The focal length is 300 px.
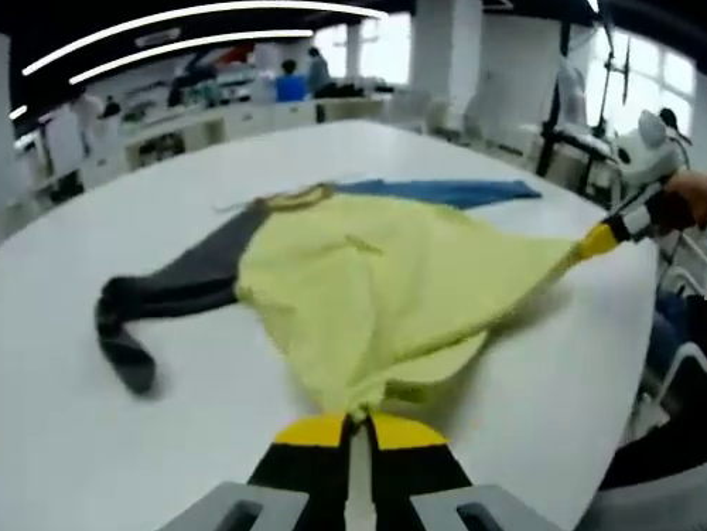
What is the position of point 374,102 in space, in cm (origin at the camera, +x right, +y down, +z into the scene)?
(19.8, -161.4, 266.9)

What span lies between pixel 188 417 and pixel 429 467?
7.36 inches

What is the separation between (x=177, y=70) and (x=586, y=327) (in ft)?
22.16

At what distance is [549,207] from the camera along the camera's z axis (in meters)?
0.50

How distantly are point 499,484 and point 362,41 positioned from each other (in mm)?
6446

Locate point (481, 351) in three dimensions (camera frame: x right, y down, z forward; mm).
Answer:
(107, 71, 228)

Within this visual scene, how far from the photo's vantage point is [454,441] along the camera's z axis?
0.17 meters

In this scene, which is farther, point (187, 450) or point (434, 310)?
point (434, 310)

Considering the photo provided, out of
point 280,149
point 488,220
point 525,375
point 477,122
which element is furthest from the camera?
point 477,122

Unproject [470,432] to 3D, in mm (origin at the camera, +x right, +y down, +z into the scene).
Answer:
(80, 112, 171)

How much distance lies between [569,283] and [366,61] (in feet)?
19.73

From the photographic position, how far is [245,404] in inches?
7.51

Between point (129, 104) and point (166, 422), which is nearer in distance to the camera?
point (166, 422)

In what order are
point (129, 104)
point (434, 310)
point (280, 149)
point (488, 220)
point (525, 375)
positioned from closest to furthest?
point (525, 375), point (434, 310), point (488, 220), point (280, 149), point (129, 104)

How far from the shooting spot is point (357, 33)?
15.215 feet

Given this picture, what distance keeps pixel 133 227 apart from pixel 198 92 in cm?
556.2

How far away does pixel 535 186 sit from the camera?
60.6cm

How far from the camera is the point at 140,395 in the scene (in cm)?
18.4

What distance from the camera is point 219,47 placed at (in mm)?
4418

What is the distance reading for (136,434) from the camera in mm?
156

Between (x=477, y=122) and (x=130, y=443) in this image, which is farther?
(x=477, y=122)

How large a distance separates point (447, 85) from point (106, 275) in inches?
175.80

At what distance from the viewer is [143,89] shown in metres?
4.05
